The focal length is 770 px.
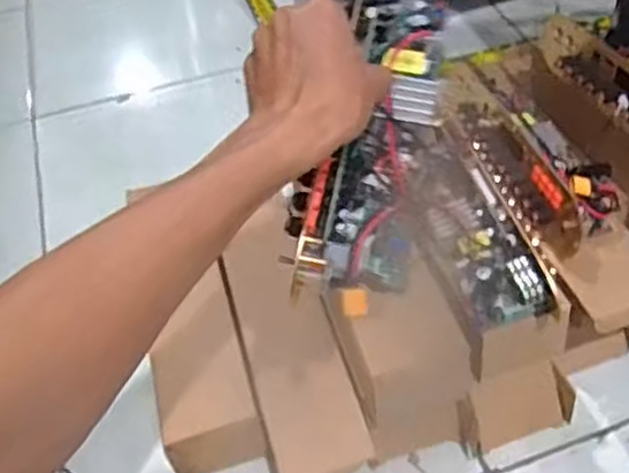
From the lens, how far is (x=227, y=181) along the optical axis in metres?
0.381

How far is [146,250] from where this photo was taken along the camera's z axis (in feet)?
1.171

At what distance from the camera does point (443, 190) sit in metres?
0.783

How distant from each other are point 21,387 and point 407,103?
316 millimetres

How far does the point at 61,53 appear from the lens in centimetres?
140.2

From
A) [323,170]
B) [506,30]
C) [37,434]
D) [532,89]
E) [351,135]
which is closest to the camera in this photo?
[37,434]

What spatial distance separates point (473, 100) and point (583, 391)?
13.05 inches

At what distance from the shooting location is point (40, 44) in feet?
4.575

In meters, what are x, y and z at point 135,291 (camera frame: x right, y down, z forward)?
(-0.080, 0.025, 0.352)

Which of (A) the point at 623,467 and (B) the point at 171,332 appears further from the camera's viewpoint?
(B) the point at 171,332

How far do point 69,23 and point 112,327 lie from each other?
4.153ft

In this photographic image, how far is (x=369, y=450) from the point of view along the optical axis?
2.358 feet

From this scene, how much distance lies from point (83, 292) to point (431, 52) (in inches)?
12.96

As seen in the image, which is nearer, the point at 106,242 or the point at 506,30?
the point at 106,242

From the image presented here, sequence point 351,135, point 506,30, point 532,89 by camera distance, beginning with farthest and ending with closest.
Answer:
point 506,30
point 532,89
point 351,135

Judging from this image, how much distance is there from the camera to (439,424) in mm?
775

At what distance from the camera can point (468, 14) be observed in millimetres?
1271

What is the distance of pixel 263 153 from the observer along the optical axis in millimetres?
393

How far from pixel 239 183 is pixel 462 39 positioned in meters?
0.932

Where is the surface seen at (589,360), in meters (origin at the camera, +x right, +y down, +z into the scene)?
(0.290, 0.131, 0.801)

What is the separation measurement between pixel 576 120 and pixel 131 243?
2.259 ft

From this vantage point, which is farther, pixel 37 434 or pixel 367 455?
pixel 367 455

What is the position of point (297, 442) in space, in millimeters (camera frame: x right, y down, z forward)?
(-16, 192, 731)
